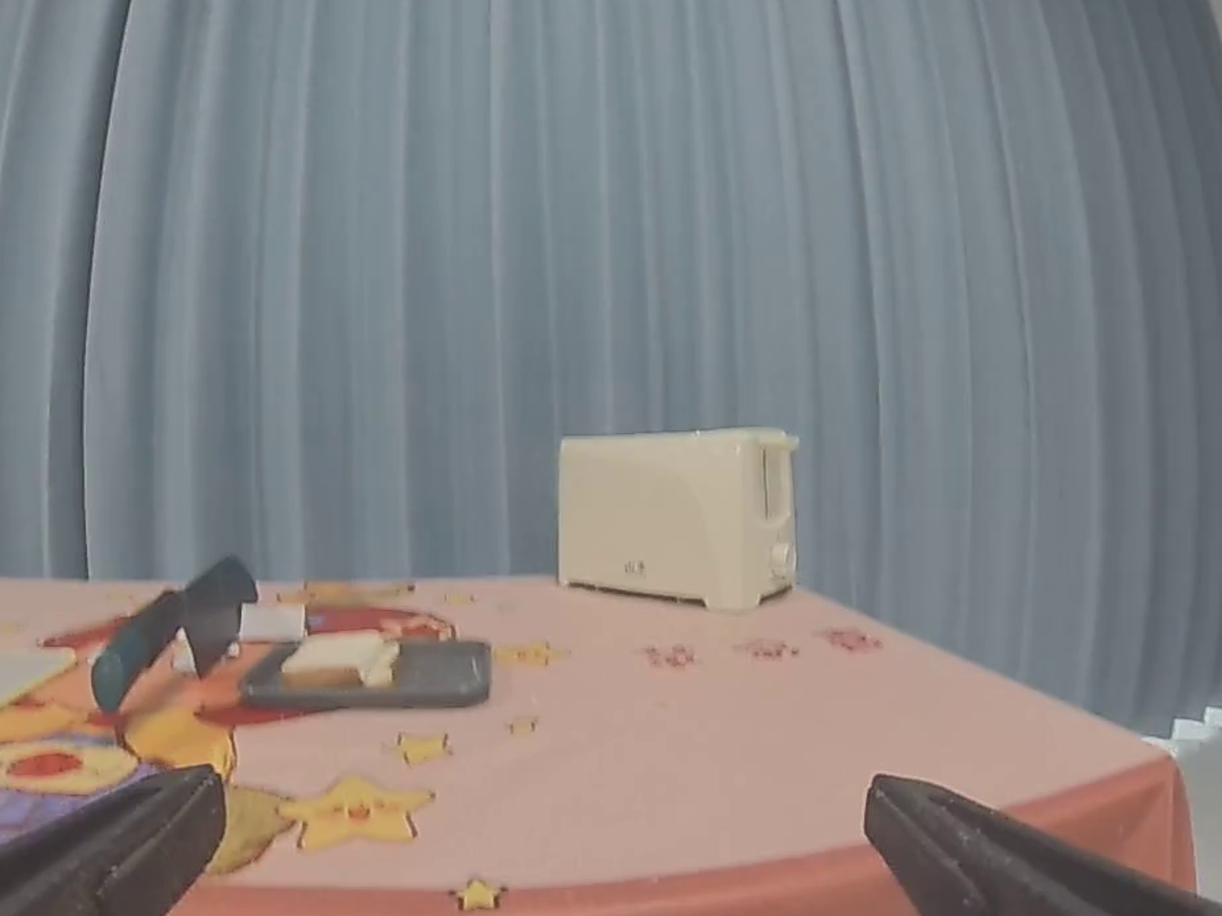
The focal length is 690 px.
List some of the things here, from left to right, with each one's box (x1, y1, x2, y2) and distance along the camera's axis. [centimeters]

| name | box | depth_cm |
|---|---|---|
| dark gray tray | [241, 640, 491, 710] | 42.4 |
| bread slice | [280, 631, 400, 690] | 40.8 |
| cream toaster | [558, 428, 798, 611] | 61.2 |

